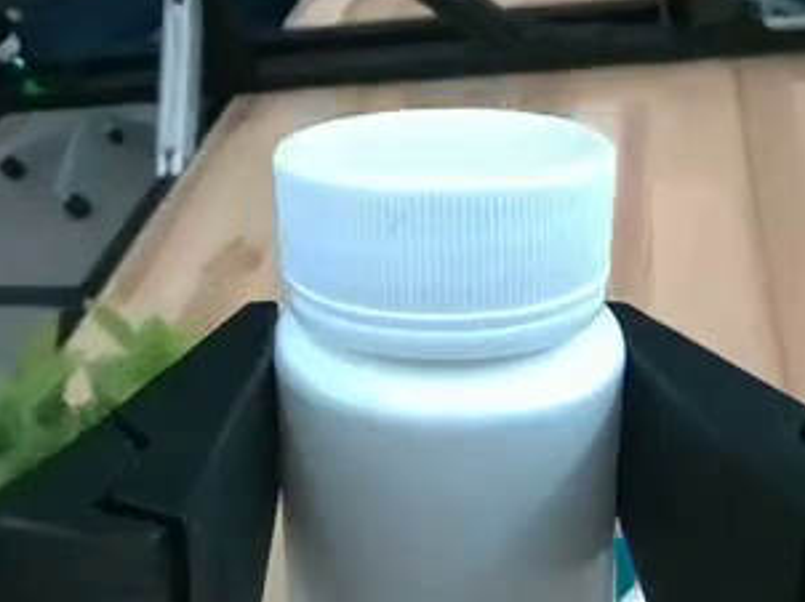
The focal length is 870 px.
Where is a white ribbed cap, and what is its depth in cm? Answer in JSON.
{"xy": [446, 206], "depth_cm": 7.4}
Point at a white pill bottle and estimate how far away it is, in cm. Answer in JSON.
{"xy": [451, 355], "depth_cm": 7.7}
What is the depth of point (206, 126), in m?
0.666
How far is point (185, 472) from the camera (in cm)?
6.5
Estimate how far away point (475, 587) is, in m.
0.082
